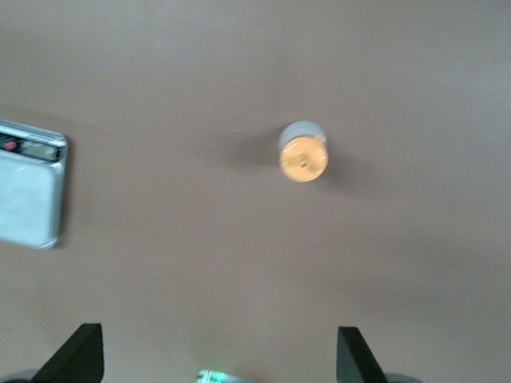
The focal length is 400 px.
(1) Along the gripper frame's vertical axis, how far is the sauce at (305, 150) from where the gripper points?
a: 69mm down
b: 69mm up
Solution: b
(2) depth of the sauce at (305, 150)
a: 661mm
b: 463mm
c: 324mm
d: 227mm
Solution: b
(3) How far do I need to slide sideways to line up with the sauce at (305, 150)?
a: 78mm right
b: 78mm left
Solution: a
